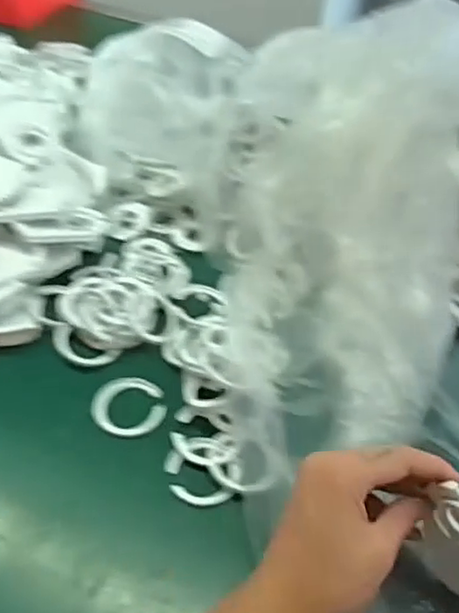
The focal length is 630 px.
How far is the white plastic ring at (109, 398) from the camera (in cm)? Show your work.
Edge pixels: (90, 408), (166, 408)
Real size ≈ 6.0 cm
Size in pixels = 166 - 90 = 76 px
Distance = focal length * real size / size in pixels = 630 * 6.0 / 76 = 49.7 cm
